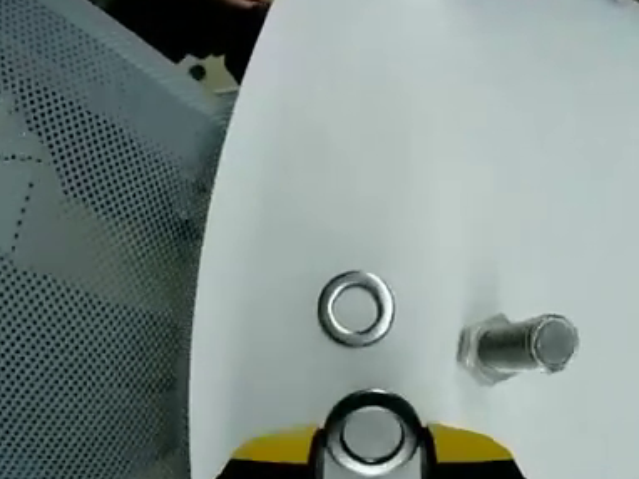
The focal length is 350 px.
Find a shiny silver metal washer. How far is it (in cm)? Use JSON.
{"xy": [368, 282], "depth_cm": 17.5}
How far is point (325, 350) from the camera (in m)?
0.168
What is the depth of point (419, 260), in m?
0.177
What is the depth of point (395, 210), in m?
0.184
